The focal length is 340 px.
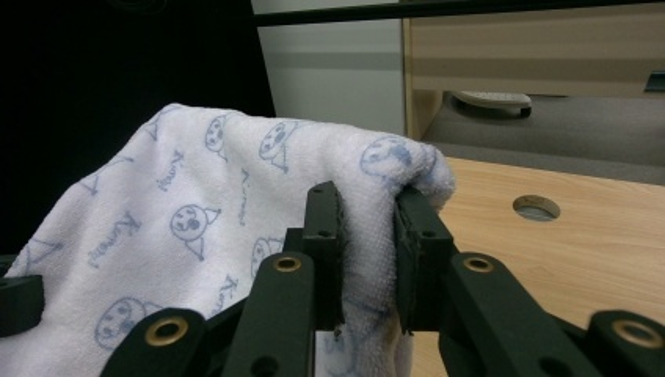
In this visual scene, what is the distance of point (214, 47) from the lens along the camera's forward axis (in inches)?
47.52

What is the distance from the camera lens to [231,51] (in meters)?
1.27

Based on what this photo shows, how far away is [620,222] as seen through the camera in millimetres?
365

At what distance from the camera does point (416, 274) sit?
0.250 ft

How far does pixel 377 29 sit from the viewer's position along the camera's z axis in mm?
1343

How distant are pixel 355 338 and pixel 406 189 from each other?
0.138ft

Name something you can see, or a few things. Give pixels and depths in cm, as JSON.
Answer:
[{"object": "cloth", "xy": [369, 236], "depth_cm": 9.0}]

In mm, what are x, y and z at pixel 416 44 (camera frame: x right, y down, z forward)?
(334, -566, 1343)

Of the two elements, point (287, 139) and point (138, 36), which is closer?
point (287, 139)

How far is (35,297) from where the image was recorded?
0.13 meters

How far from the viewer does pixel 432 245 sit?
74 mm

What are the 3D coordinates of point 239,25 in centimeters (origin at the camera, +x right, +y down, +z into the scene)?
(-34.7, -60.8, 127.3)

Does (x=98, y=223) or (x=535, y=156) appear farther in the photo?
(x=535, y=156)

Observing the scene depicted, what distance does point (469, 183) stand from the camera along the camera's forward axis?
0.46 meters

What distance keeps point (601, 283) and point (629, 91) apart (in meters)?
1.17

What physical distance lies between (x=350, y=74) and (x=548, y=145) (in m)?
0.93

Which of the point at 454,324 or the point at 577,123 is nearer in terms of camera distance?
the point at 454,324

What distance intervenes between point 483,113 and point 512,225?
5.348 ft
